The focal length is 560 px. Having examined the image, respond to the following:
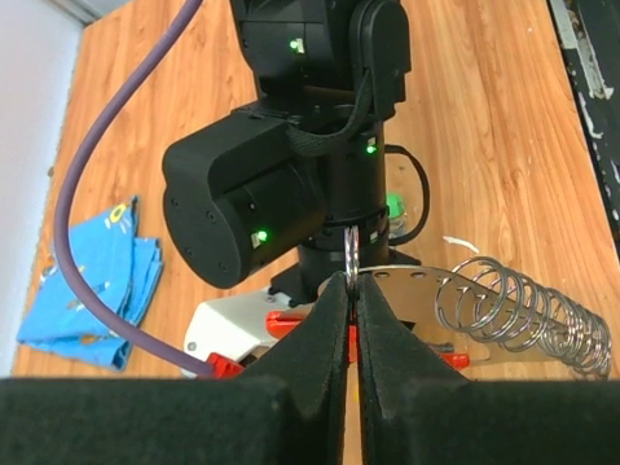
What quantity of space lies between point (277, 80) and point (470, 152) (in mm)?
237

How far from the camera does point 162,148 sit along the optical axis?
717 mm

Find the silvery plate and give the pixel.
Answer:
(412, 288)

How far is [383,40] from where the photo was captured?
252 millimetres

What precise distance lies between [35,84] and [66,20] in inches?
6.11

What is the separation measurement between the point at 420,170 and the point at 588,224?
145 millimetres

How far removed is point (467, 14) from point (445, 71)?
0.207 ft

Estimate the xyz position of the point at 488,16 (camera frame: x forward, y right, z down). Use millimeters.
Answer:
(501, 167, -202)

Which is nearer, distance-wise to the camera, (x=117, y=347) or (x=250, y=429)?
(x=250, y=429)

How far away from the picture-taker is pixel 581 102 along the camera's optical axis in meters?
0.426

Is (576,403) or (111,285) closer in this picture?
(576,403)

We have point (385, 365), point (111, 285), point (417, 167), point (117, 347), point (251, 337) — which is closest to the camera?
point (385, 365)

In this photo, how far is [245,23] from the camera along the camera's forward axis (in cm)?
27.8

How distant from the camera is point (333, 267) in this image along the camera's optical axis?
1.050 ft

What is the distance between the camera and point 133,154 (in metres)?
0.750

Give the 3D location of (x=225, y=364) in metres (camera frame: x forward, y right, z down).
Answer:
(0.298, -0.043, 0.068)

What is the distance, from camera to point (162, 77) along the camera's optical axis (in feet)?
2.537

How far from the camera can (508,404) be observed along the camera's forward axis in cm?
3.4
